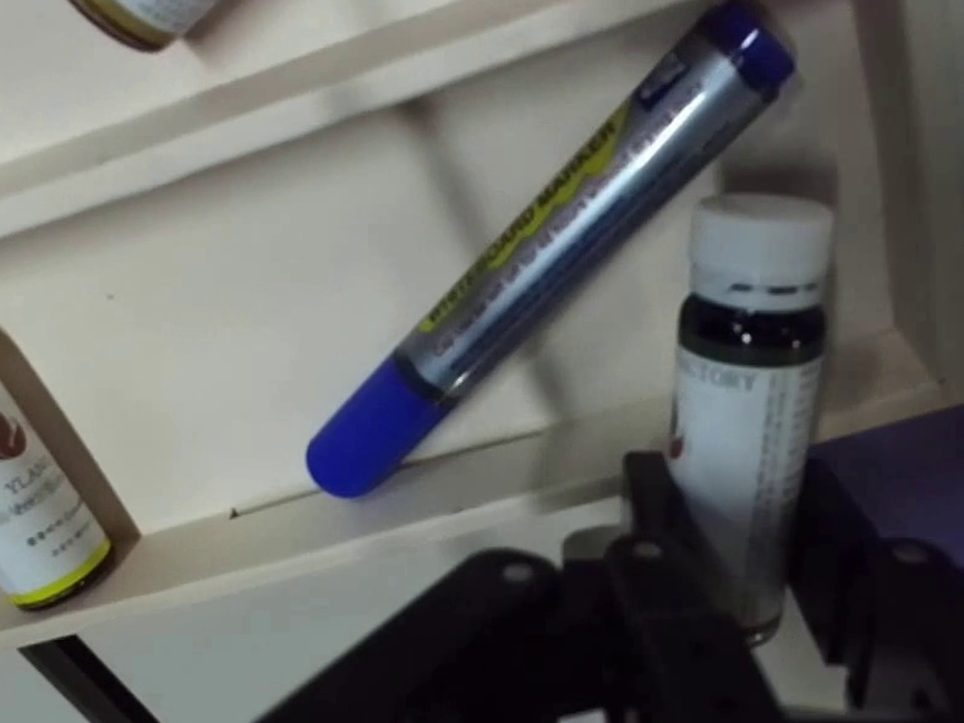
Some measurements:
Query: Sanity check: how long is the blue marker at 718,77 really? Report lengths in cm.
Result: The maximum extent of the blue marker at 718,77 is roughly 13.0 centimeters.
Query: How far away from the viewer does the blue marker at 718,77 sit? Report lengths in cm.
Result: In this image, the depth of the blue marker at 718,77 is roughly 15.5 centimeters.
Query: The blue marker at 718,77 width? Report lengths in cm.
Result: The blue marker at 718,77 measures 1.8 centimeters across.
